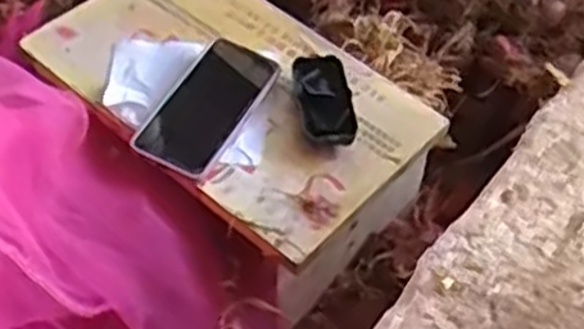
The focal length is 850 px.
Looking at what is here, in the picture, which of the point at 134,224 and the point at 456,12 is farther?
the point at 456,12

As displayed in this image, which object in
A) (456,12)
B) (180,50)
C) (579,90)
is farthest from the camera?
(456,12)

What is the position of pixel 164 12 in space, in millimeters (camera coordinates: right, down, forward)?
(-136, -163, 929)

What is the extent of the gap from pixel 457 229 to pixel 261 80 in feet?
1.003

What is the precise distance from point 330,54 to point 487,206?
0.292 metres

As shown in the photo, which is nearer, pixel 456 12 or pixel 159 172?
pixel 159 172

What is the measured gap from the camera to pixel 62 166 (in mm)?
756

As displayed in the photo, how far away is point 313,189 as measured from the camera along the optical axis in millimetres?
791

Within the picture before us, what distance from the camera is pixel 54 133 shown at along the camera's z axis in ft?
2.538

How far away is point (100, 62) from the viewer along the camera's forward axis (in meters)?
0.868

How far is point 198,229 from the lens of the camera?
0.768 m

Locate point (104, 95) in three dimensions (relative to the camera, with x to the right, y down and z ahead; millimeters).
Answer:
(-178, -65, 827)

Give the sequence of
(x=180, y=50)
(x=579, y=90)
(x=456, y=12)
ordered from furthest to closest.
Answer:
(x=456, y=12)
(x=180, y=50)
(x=579, y=90)

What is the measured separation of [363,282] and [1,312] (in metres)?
0.372

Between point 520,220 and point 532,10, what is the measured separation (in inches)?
16.65

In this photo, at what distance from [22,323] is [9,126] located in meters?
0.167

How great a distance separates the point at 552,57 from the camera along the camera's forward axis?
96.8 cm

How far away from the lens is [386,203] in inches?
36.31

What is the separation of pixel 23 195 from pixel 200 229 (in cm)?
15.2

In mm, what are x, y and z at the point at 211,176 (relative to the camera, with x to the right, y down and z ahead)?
(-74, 11, 791)

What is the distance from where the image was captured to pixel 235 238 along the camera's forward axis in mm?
772

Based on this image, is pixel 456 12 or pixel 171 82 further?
pixel 456 12

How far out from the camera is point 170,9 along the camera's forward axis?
0.932 m
